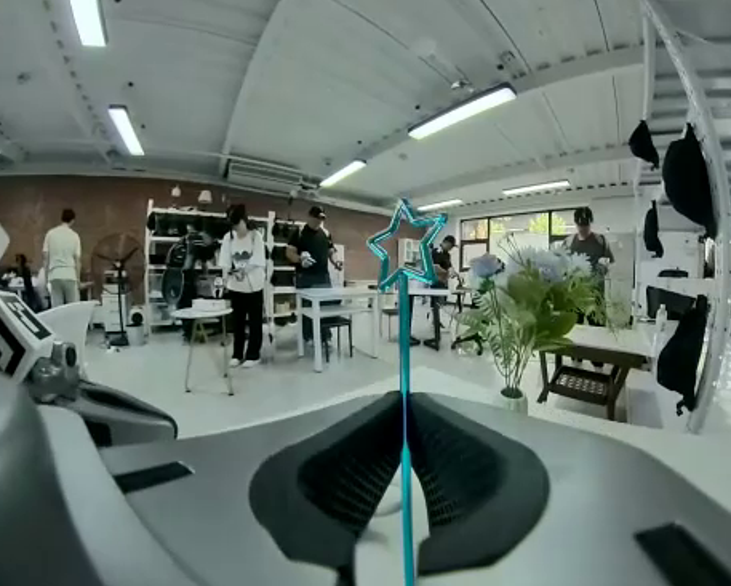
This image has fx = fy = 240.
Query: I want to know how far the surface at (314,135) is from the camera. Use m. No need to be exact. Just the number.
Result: 3.39
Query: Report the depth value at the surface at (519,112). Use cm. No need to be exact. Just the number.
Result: 227
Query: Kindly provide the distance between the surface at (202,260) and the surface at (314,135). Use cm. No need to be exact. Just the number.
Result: 288
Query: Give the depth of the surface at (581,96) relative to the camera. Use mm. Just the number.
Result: 1615
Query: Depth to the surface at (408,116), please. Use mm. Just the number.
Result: 2748
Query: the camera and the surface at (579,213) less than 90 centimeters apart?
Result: no
